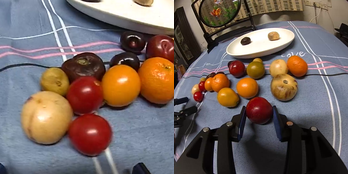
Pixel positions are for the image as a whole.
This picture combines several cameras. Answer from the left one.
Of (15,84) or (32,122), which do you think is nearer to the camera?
(32,122)

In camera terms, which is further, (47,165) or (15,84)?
(15,84)

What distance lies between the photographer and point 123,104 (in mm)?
150

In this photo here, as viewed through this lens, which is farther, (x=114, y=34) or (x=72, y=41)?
(x=114, y=34)

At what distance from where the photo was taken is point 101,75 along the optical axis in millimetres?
165

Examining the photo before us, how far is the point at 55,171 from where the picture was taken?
0.114m

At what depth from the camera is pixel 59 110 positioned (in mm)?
122

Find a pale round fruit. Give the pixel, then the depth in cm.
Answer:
(46,117), 11.6 cm

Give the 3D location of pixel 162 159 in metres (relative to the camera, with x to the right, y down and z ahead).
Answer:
(0.067, 0.059, 0.130)

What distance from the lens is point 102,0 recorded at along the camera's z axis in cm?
31.5

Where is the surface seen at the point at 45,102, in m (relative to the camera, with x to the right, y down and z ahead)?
(-0.030, 0.011, 0.121)

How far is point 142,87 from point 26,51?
13.7 centimetres

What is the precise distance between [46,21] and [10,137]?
0.588 ft

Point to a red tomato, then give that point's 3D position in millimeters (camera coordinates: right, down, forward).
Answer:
[89,134], at (2, 31, 114)

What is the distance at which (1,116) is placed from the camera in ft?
0.456

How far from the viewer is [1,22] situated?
24.2 cm

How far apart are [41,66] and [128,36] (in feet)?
0.358

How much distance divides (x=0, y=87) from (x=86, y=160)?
108mm

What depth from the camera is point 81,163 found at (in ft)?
0.394
